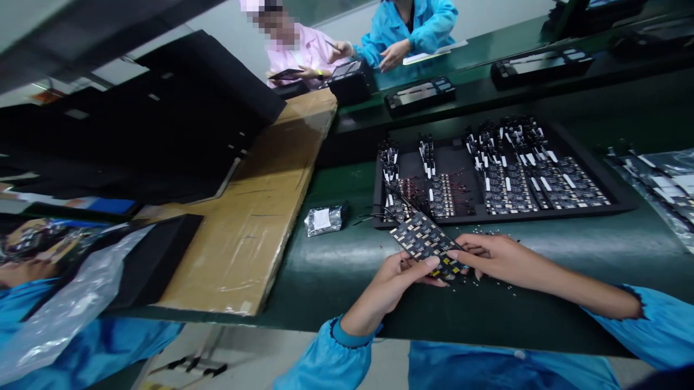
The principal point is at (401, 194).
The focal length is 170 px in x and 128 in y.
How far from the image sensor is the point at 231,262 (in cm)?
43.4

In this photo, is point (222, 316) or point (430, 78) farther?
point (430, 78)

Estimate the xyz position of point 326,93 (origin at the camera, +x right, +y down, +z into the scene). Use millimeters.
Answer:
(-426, -765, 966)

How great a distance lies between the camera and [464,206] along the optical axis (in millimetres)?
342

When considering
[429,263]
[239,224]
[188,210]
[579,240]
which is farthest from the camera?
[188,210]

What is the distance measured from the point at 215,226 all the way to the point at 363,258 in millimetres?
525

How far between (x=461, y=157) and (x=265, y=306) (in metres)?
0.62

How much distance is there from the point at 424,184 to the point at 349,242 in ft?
0.81

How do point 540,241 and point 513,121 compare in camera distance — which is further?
point 513,121

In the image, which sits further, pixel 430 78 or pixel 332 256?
pixel 430 78

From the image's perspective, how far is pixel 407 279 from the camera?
24.0cm

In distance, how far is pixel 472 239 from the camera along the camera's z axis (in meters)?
0.26

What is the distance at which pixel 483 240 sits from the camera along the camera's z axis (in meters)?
0.24

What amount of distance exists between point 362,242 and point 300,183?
0.32 m

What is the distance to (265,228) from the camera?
460mm

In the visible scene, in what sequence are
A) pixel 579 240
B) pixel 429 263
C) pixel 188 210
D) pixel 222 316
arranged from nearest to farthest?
pixel 429 263
pixel 579 240
pixel 222 316
pixel 188 210

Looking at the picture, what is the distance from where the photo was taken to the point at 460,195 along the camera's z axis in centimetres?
35.6

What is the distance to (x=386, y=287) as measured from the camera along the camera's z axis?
237mm

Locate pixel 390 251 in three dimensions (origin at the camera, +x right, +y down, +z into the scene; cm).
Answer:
(-2.2, 16.1, 35.3)

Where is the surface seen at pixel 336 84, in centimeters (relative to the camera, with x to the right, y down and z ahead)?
(-26.0, -59.0, 68.5)

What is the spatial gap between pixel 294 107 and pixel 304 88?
7.51 inches

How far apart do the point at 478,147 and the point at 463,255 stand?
1.025ft

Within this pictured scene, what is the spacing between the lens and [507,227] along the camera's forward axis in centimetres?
31.5
